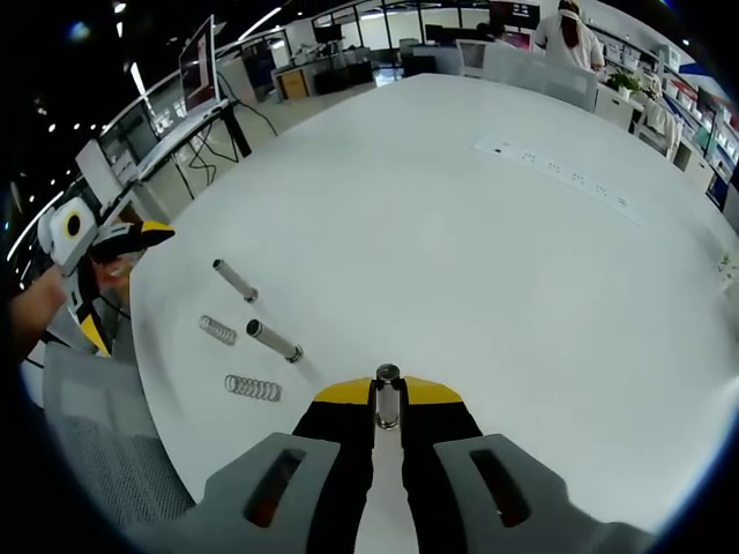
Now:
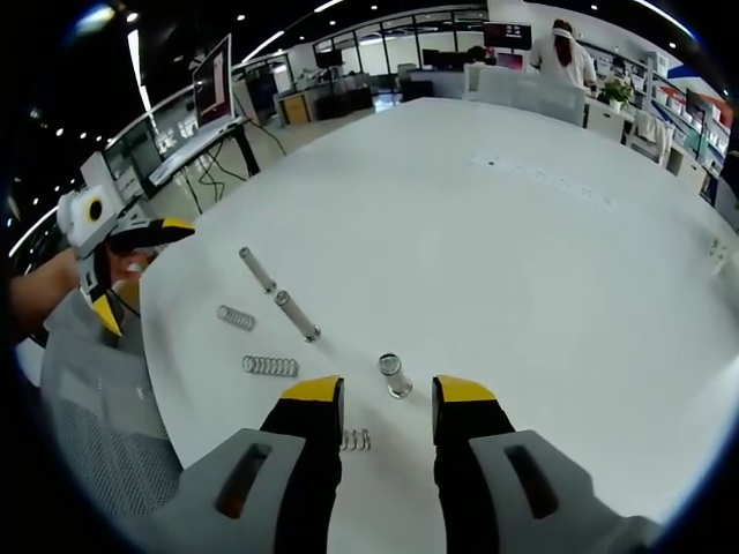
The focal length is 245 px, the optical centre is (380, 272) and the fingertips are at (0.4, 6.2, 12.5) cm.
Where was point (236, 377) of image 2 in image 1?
[220, 395]
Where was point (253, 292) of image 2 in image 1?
[235, 301]
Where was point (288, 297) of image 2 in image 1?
[260, 327]
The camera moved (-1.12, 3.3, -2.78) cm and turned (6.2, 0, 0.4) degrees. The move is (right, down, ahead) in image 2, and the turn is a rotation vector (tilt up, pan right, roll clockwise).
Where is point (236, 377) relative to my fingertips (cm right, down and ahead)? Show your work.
Match in image 1: (220, 395)
Lens distortion: too large to triangulate
Depth ≈ 18.2 cm
Right of the camera ≈ -13.3 cm
Down from the camera ≈ 9.7 cm
From the fingertips = (right, down, depth) − fingertips = (-13.3, 9.7, 18.2) − (0.4, 6.2, 12.5) = (-13.7, 3.5, 5.7) cm
Is that point where the fingertips would close? no
